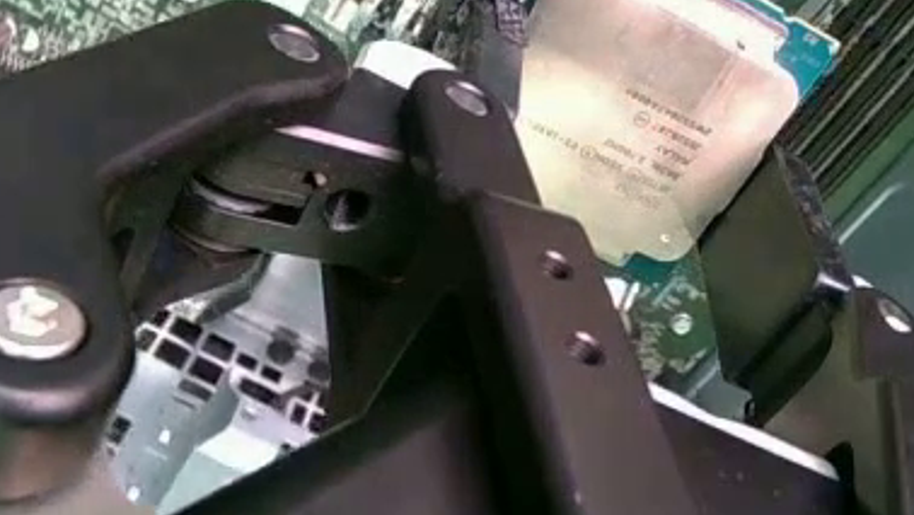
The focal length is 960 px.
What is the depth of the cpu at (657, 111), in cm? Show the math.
Actual size: about 4.3 cm
Opposite edges: (526, 31), (753, 170)
Size in the image = sqrt((753 - 526)^2 + (170 - 31)^2) = 266 px
Depth = focal length * actual size / size in the image = 960 * 4.3 / 266 = 15.5 cm
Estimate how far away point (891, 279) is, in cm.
28.0
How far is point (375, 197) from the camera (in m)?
0.109
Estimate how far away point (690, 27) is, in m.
0.144
